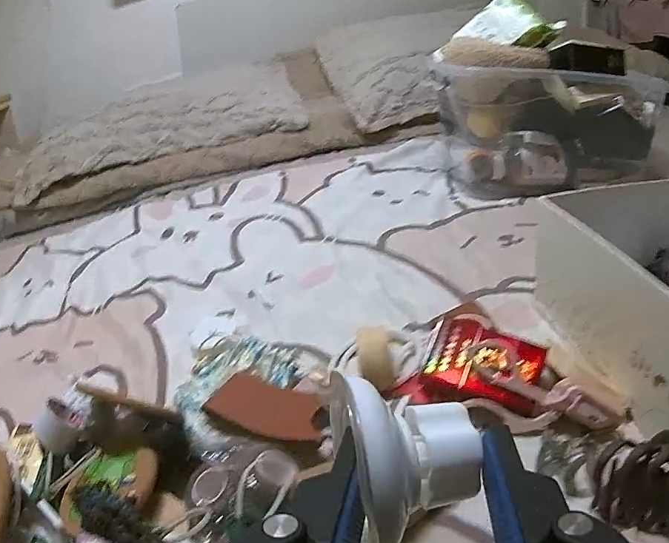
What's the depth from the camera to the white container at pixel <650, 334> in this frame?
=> 9.7 in
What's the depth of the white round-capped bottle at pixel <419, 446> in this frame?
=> 4.2 in
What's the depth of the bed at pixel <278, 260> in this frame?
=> 22.5 in
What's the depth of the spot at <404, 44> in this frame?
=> 40.6 in
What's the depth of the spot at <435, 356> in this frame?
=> 12.8 in
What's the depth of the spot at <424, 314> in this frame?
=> 17.1 in
